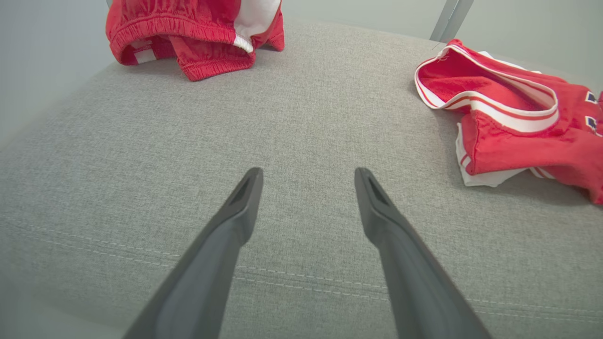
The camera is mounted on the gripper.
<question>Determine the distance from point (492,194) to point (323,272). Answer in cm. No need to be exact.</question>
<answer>16</answer>
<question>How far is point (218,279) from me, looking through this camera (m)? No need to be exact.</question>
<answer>0.07</answer>
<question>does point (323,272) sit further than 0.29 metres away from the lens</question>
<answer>No.</answer>
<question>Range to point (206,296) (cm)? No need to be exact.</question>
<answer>6</answer>
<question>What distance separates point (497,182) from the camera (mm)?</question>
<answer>189</answer>
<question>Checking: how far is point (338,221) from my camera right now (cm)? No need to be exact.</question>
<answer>17</answer>
